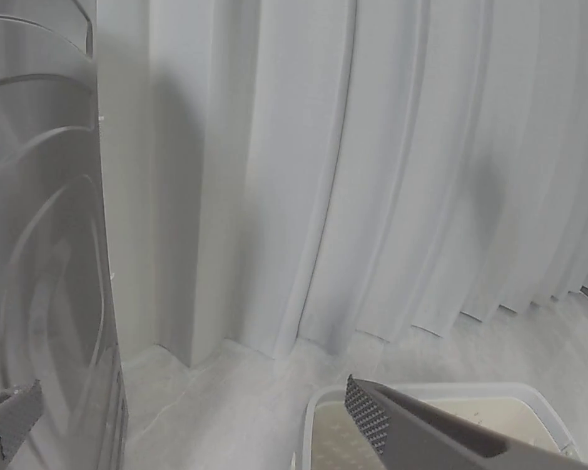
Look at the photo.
With point (166, 225) set to zero depth, point (433, 128) sits at 13.5 cm.
The distance between the lens and point (31, 272) is 16.4 cm.
From the viewpoint of this photo, point (445, 37) is 68.2 cm away.
Along the camera's viewing axis, point (248, 214) is 72.3 cm out.
